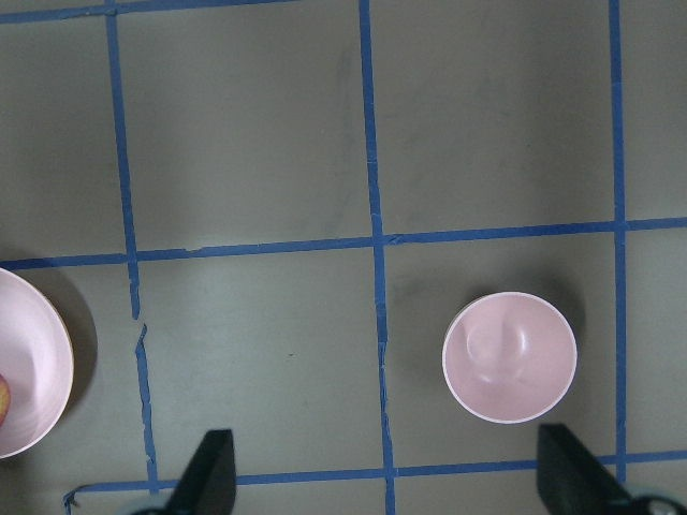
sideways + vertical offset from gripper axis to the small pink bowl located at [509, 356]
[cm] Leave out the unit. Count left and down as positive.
-14.8, 7.4
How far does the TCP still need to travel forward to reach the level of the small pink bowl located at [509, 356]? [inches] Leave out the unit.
13.1
